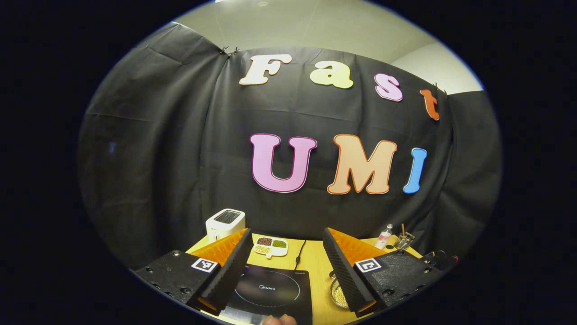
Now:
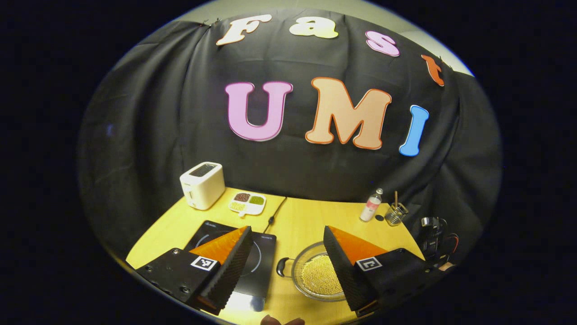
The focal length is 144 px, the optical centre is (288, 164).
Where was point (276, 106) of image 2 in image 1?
[301, 162]
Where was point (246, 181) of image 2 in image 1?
[267, 228]
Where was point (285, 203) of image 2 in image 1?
[305, 245]
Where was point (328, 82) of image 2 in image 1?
[348, 139]
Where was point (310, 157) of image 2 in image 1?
[329, 205]
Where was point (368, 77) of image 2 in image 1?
[377, 128]
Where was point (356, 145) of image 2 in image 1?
[368, 192]
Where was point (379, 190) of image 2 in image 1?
[389, 225]
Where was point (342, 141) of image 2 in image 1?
[357, 190]
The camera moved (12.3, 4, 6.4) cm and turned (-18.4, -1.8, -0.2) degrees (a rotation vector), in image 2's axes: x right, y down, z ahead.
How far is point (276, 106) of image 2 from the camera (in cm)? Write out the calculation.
In image 1: (301, 162)
Lens distortion: too large to triangulate
Depth ≈ 52.1 cm
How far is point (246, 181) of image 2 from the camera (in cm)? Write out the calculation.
In image 1: (267, 228)
Lens distortion: too large to triangulate
Depth ≈ 69.1 cm
